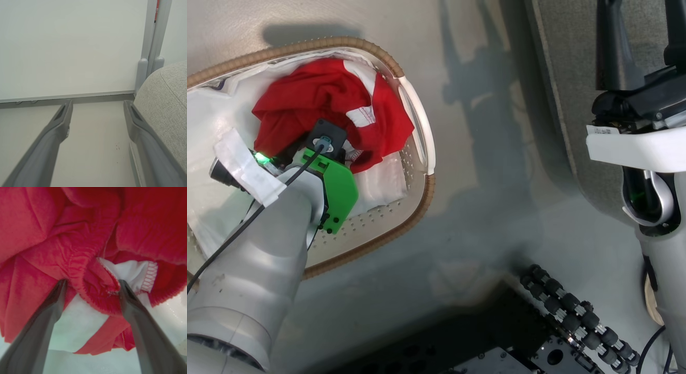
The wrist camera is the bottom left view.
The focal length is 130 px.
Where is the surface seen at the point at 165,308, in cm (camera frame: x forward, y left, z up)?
(13.2, -7.3, -2.8)

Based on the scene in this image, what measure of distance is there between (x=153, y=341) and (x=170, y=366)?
0.038 feet

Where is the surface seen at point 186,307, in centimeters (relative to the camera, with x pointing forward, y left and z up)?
(12.8, -9.2, -2.7)

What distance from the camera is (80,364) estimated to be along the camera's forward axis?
0.467 feet

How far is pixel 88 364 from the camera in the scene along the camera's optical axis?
0.478 feet

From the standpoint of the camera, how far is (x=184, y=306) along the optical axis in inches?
5.06

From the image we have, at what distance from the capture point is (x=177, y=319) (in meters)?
0.13

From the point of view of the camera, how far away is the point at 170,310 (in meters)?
0.13

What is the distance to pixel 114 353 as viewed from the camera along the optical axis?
151 mm

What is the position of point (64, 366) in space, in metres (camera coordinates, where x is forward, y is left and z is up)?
(0.136, 0.031, -0.092)

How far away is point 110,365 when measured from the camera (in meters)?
0.15

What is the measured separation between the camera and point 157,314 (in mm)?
135

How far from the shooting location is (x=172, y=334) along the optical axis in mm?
134
